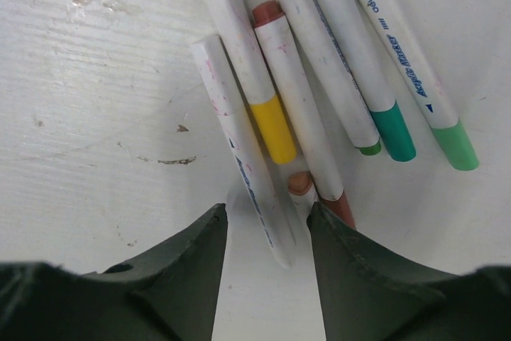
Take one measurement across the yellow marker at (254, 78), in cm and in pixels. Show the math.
Physical span: about 1.2 cm
Edges: (240, 84), (267, 73)
Span in the image = sqrt((267 - 240)^2 + (84 - 73)^2) = 29 px
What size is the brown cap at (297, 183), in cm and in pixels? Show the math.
Physical span: about 1.2 cm
Edges: (288, 183), (312, 183)
Span in the image = 312 - 288 = 24 px
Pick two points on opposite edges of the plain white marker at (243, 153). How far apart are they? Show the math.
Physical span: about 1.2 cm
Edges: (235, 157), (259, 148)
Span in the image = sqrt((259 - 235)^2 + (157 - 148)^2) = 26 px
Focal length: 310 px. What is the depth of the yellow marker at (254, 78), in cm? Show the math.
Depth = focal length * physical span / span in the image = 310 * 1.2 / 29 = 12.8 cm
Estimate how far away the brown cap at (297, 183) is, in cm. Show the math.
Depth = focal length * physical span / span in the image = 310 * 1.2 / 24 = 15.5 cm
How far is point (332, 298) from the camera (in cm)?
9.8
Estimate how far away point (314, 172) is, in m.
0.149
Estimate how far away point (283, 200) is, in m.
0.162
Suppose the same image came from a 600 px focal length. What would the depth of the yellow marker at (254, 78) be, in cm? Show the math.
Depth = focal length * physical span / span in the image = 600 * 1.2 / 29 = 24.8 cm
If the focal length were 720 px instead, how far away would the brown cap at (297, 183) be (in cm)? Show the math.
Depth = focal length * physical span / span in the image = 720 * 1.2 / 24 = 36.0 cm
